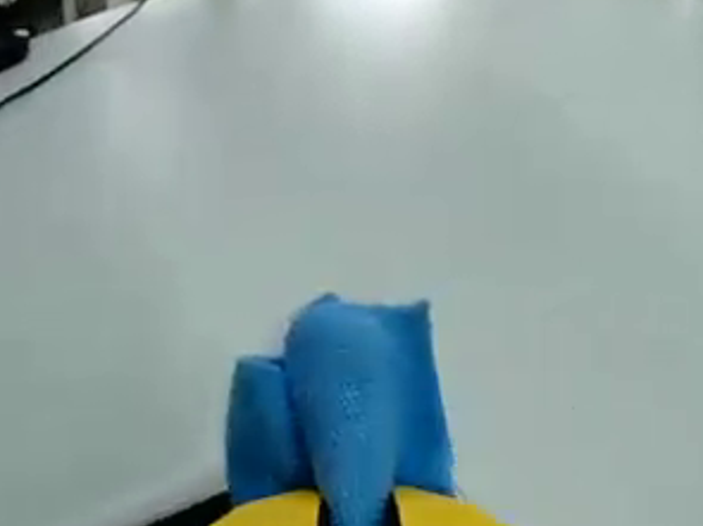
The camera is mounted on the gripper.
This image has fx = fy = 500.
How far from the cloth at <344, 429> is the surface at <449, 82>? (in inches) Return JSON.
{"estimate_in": 9.9}
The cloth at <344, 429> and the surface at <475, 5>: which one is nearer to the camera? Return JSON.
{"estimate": "cloth at <344, 429>"}
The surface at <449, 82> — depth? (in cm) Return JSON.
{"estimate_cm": 30.1}
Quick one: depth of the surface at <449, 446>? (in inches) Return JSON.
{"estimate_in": 4.8}
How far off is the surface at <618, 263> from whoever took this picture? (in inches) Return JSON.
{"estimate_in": 7.7}
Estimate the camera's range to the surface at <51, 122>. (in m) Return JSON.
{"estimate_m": 0.279}
